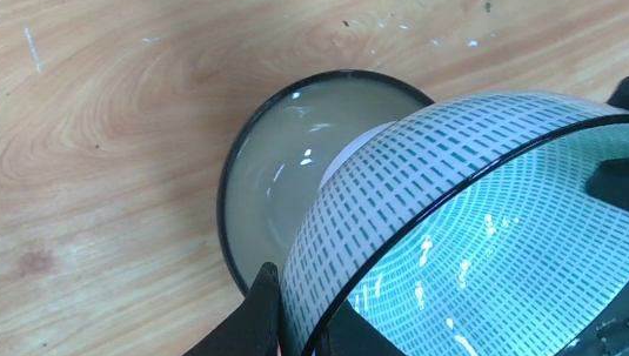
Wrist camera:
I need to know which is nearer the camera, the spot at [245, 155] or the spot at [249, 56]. the spot at [245, 155]
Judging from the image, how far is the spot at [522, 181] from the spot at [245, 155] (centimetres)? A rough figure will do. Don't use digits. eleven centimetres
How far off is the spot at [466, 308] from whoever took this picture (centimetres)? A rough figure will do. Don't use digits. sixteen centimetres
